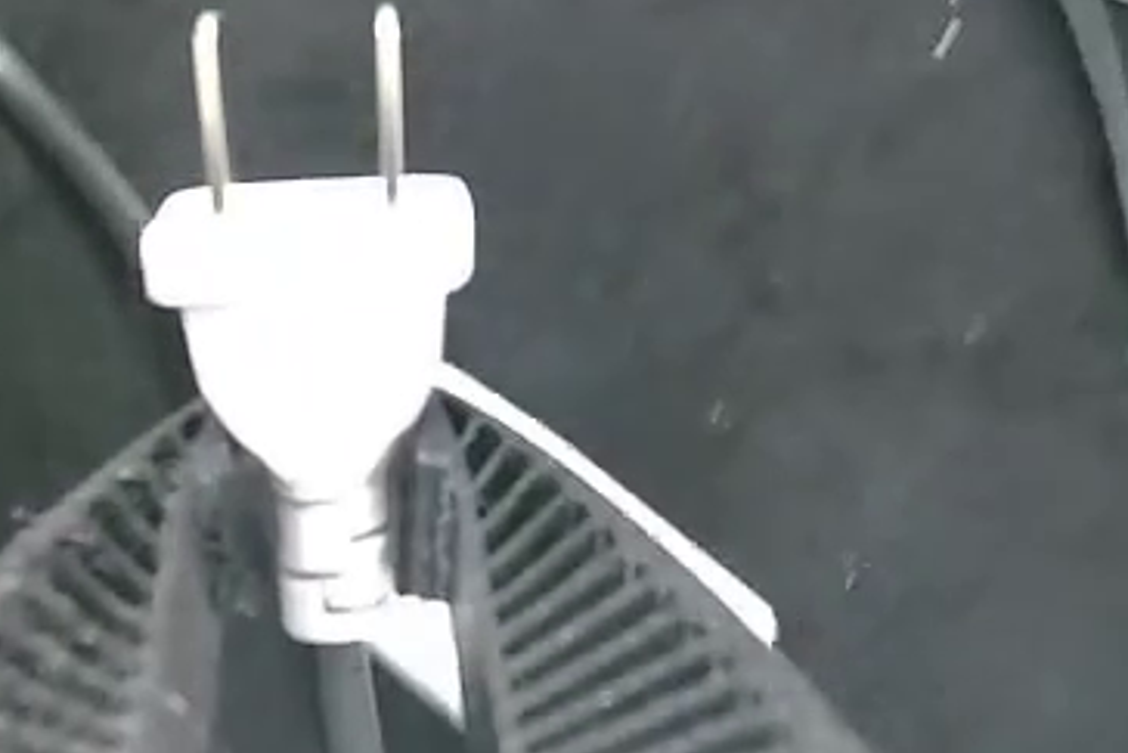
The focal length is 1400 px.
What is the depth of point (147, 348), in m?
0.176
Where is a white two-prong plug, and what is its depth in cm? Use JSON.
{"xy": [308, 286], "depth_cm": 11.3}
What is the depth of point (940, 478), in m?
0.181
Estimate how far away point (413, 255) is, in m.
0.112
